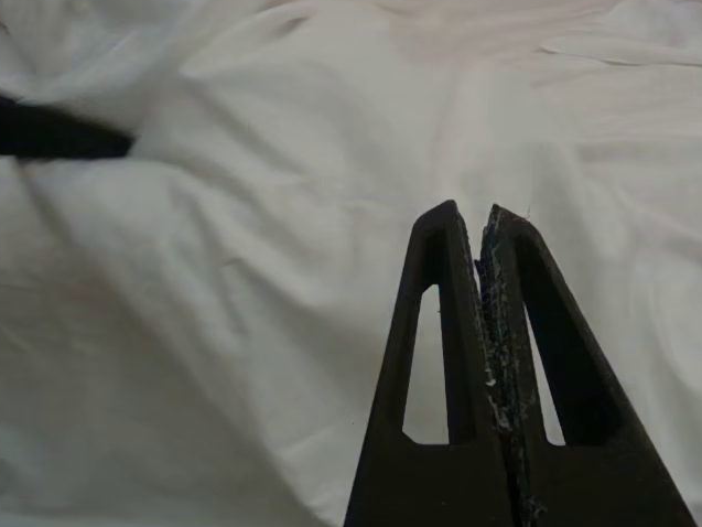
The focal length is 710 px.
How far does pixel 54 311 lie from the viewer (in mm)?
456

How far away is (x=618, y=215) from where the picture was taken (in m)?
0.32

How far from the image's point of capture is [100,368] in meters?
0.47

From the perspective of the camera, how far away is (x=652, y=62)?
0.52m

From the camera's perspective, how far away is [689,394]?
0.902 feet

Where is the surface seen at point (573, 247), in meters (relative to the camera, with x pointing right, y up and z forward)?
(0.095, 0.007, 0.297)

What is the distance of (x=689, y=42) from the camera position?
0.53m

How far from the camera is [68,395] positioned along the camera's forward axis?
0.48m

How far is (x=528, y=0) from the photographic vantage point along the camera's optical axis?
0.72 meters

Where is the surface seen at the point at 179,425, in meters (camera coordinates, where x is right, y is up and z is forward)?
(-0.112, -0.106, 0.481)

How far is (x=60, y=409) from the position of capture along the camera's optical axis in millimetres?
490

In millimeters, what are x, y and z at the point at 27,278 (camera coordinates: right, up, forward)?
(-197, -9, 456)
